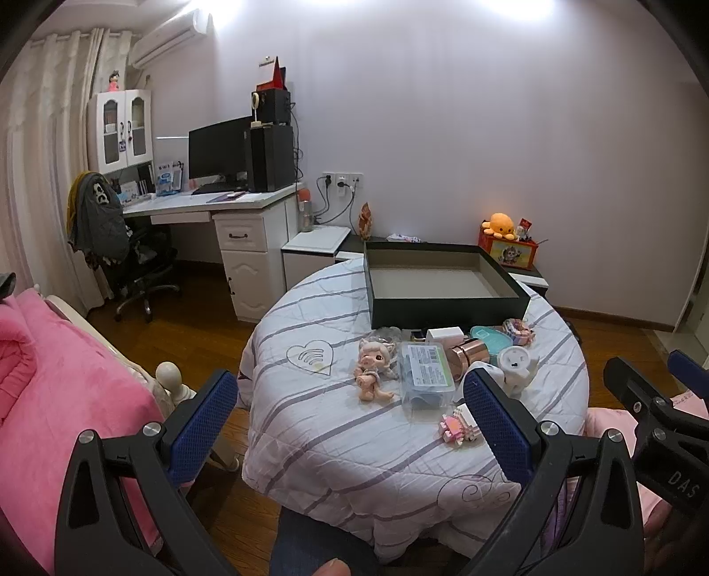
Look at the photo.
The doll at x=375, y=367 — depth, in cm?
The camera is 31.7 cm from the doll at x=375, y=367.
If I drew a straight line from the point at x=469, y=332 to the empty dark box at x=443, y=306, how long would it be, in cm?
Around 6.6 cm, point to point.
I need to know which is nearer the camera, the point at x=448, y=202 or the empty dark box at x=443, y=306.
The empty dark box at x=443, y=306 is closest.
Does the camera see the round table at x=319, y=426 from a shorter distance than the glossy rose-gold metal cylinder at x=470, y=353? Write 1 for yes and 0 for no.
1
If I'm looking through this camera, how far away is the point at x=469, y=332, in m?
The point at x=469, y=332 sits about 0.405 m away.
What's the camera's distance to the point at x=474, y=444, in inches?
Looks like 9.5 in.
